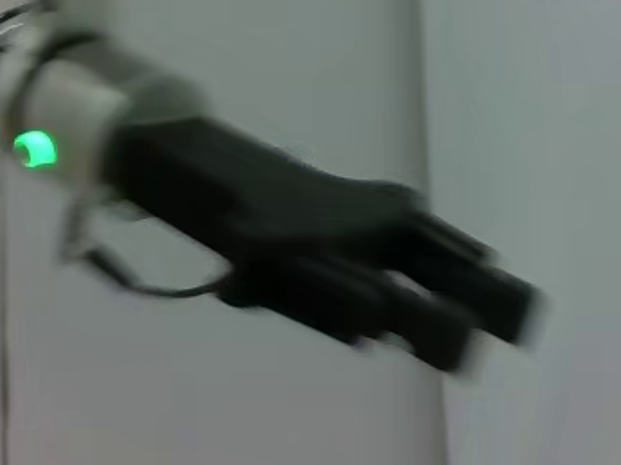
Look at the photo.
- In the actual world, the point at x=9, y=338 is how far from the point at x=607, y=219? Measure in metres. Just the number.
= 0.441
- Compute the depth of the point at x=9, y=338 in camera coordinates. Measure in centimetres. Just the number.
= 81.7
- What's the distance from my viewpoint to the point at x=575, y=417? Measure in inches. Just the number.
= 31.0
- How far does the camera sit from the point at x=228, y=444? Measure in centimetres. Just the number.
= 88.1
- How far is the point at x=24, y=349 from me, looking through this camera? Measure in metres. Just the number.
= 0.821
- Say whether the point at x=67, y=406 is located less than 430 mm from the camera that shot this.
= no
